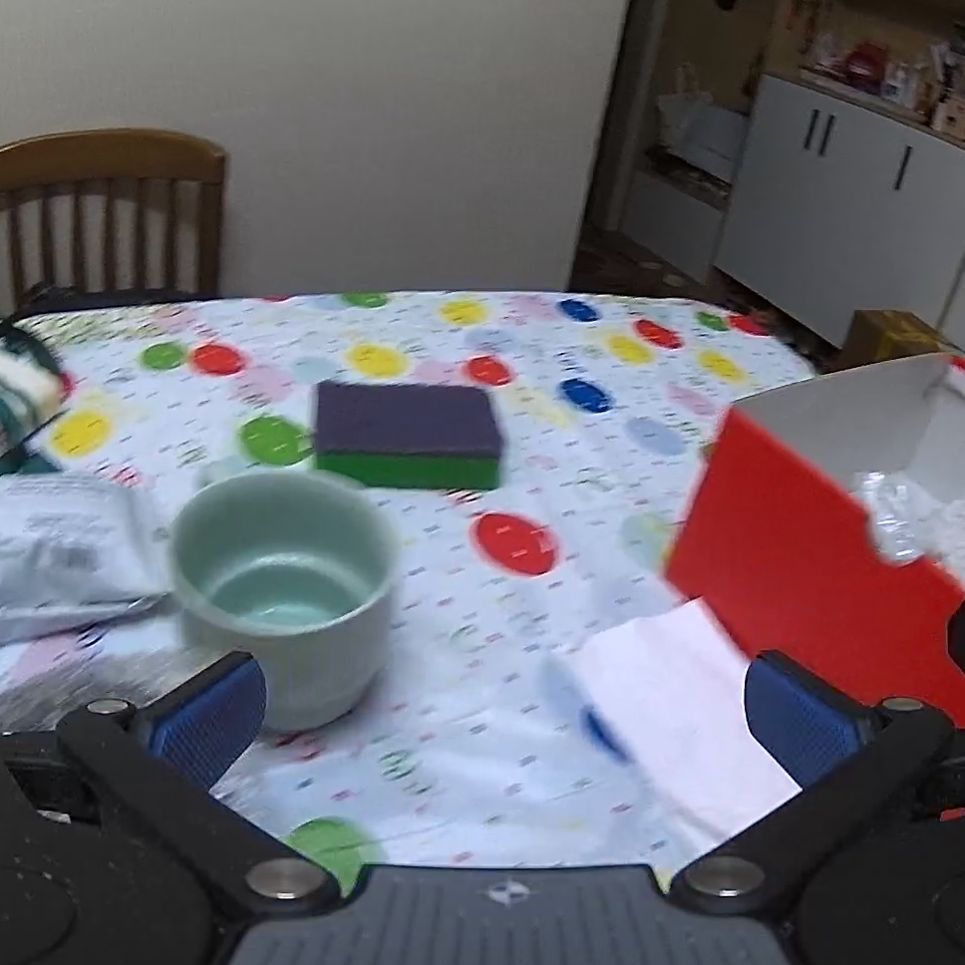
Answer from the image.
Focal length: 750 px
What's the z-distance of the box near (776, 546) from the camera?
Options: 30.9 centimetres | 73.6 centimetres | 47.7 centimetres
30.9 centimetres
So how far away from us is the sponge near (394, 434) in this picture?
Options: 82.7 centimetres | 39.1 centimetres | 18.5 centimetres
39.1 centimetres
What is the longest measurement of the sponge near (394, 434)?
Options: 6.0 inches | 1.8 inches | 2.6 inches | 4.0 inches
4.0 inches
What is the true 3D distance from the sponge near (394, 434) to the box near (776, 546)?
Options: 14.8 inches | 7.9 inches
7.9 inches
